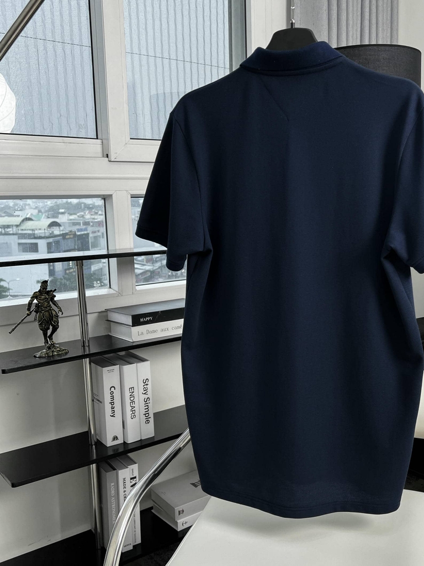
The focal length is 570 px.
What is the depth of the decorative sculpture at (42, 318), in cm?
155.7
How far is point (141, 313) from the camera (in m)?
1.821
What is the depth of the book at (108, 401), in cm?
172.6
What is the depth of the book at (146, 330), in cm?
183.6
